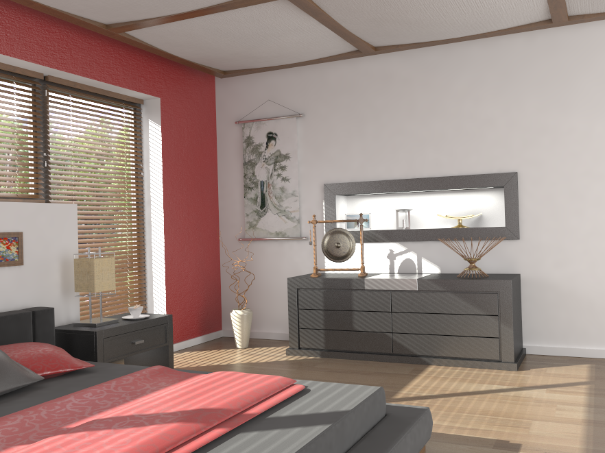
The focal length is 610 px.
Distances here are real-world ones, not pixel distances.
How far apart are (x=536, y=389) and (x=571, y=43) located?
98.7 inches

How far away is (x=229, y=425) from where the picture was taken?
2088 millimetres

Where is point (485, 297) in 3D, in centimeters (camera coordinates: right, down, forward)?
(125, 48, 412)

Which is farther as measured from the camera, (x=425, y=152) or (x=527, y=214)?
(x=425, y=152)

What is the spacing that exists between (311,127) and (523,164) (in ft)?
5.92

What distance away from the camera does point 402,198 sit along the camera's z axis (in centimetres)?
521

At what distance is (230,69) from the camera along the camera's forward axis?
17.3 ft

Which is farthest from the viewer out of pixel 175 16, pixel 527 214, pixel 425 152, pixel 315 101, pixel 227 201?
pixel 227 201

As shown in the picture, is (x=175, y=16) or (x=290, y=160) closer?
(x=175, y=16)

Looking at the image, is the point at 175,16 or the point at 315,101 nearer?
the point at 175,16

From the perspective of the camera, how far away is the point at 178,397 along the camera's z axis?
2.34m

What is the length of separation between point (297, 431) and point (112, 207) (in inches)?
126

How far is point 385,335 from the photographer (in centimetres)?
444

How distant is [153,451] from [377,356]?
283 cm

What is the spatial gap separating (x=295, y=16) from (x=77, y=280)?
2187 millimetres

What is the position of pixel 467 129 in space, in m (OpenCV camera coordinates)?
(1.29, -0.76, 4.71)

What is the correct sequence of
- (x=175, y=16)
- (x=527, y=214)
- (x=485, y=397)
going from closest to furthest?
1. (x=485, y=397)
2. (x=175, y=16)
3. (x=527, y=214)

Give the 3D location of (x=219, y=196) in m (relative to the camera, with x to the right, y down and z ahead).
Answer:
(-0.78, -0.28, 5.74)

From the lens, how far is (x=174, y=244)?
5149mm

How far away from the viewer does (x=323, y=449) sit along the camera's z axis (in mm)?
2019

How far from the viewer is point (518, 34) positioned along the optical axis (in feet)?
14.9

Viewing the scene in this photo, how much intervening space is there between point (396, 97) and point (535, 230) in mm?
1534

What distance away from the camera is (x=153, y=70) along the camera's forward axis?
497cm
